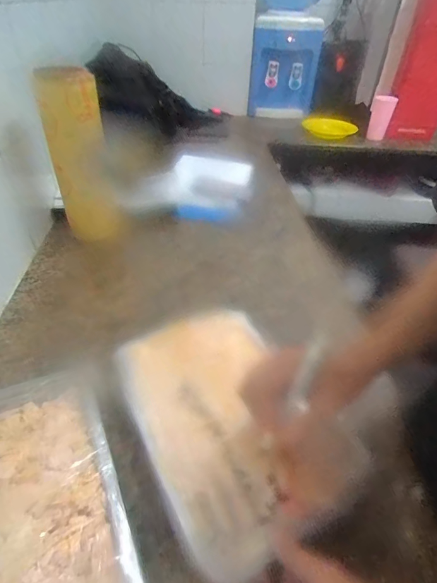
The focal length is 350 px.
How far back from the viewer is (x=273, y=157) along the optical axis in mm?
1296

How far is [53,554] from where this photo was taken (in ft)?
0.993

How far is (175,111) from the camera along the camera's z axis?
50.37 inches

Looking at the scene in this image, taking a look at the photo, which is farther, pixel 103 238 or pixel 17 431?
pixel 103 238

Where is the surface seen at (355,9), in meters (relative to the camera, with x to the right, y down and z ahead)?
(0.537, -1.106, 1.388)

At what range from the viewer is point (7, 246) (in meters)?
0.885

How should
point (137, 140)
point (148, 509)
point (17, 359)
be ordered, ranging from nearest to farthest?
point (148, 509) < point (17, 359) < point (137, 140)

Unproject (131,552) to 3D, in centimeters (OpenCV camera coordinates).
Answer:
(-7.5, 22.4, 30.3)

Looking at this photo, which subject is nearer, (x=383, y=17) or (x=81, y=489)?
(x=81, y=489)

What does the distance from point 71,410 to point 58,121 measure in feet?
1.703

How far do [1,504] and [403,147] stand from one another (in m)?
1.528

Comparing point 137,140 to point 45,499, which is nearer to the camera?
point 45,499

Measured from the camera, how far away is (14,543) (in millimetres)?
302

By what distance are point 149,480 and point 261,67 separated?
145.7 cm

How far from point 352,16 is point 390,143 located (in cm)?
55.6

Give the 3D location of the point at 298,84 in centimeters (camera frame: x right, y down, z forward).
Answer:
(31.1, -80.5, 137.4)

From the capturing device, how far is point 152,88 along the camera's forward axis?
116.9 centimetres

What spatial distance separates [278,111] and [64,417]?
135.3 centimetres

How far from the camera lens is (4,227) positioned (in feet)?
2.759

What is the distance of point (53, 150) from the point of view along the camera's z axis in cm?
66.6

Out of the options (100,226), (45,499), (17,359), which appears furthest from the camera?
(100,226)

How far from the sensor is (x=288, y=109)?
4.507 ft

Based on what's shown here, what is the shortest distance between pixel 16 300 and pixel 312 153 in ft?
3.689
